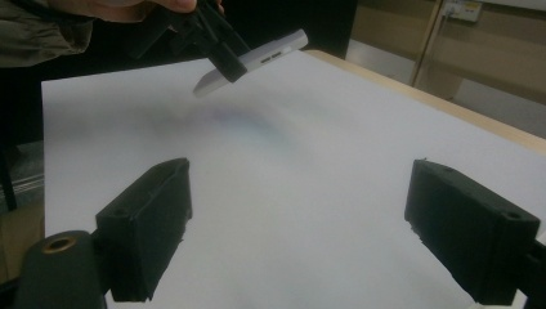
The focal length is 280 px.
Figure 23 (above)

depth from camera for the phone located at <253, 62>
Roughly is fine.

The z-distance from the camera to the phone located at <253, 62> is 310 millimeters.

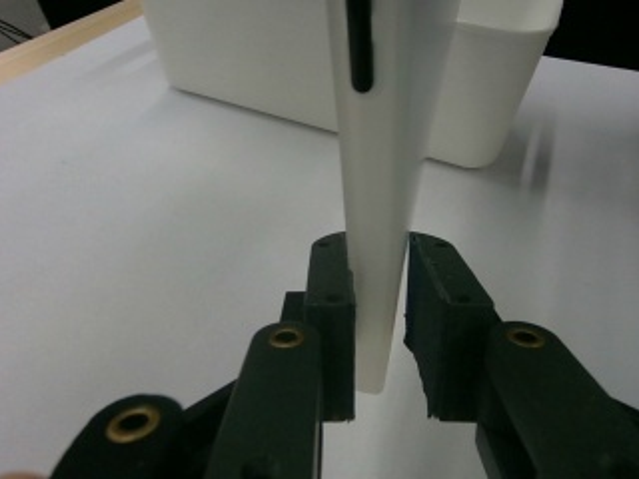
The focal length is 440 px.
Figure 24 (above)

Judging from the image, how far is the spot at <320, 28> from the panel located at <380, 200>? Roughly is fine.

The Euclidean distance from the spot at <320, 28> to the panel located at <380, 200> measures 216 millimeters.

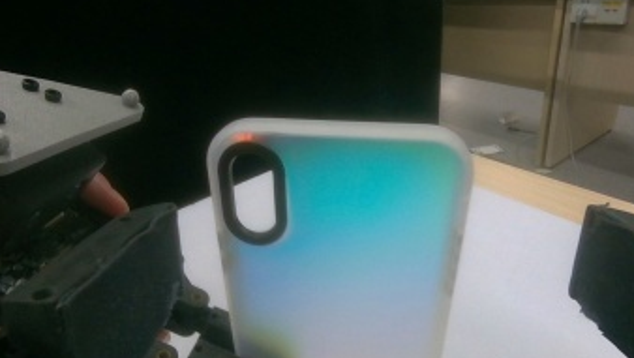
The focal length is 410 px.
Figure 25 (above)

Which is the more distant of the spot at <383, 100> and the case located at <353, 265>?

Between the spot at <383, 100> and the case located at <353, 265>, the object deeper in the scene is the spot at <383, 100>.

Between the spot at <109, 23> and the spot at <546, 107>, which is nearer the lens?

Of the spot at <546, 107> and the spot at <109, 23>, the shallower in depth is the spot at <109, 23>.

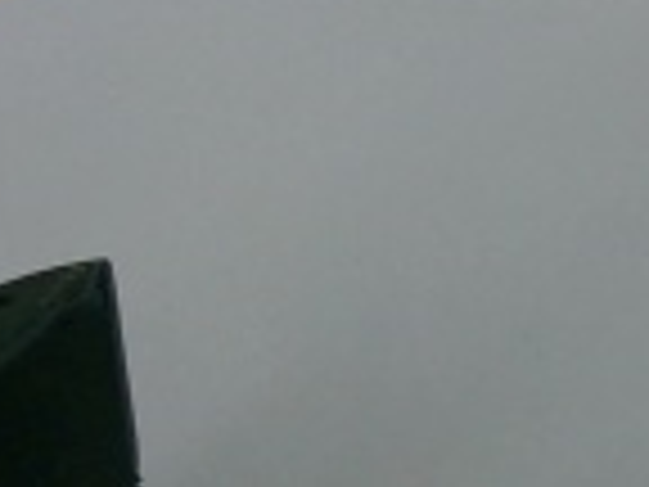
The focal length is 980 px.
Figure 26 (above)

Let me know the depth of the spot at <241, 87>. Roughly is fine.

Seen from the camera, the spot at <241, 87> lies at a depth of 331 millimeters.

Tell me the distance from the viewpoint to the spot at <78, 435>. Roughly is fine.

In this image, the depth of the spot at <78, 435> is roughly 83 millimeters.

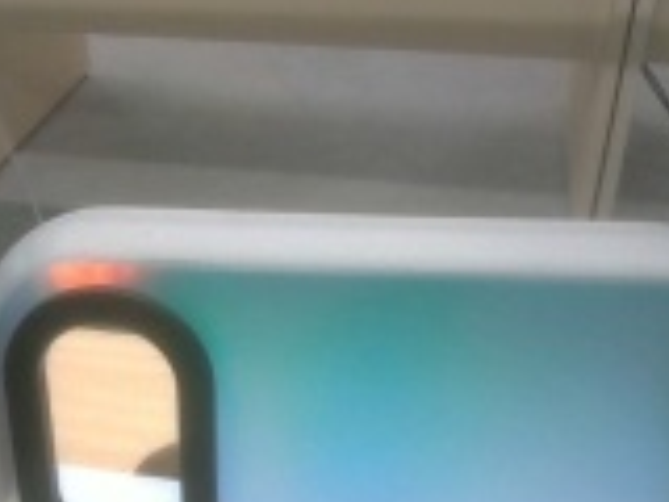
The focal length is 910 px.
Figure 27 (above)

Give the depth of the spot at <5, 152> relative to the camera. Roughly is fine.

The depth at the spot at <5, 152> is 1855 millimeters.

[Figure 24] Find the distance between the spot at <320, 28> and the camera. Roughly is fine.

The depth at the spot at <320, 28> is 257 millimeters.

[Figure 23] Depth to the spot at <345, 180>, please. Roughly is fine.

The picture puts the spot at <345, 180> at a depth of 290 millimeters.

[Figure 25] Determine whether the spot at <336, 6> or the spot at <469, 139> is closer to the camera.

Between the spot at <336, 6> and the spot at <469, 139>, the lens is nearest to the spot at <336, 6>.

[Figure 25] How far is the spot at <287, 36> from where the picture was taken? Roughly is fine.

The camera sees the spot at <287, 36> at a depth of 1319 millimeters.

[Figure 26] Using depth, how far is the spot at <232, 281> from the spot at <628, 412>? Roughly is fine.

distance from the spot at <232, 281> to the spot at <628, 412> is roughly 109 millimeters

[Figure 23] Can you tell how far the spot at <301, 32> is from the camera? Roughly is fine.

By my estimate, the spot at <301, 32> is 303 millimeters from the camera.

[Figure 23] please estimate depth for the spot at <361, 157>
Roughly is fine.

Looking through the camera, the spot at <361, 157> is about 325 millimeters away.

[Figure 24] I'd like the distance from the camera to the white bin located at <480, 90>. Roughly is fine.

The z-distance from the camera to the white bin located at <480, 90> is 241 millimeters.

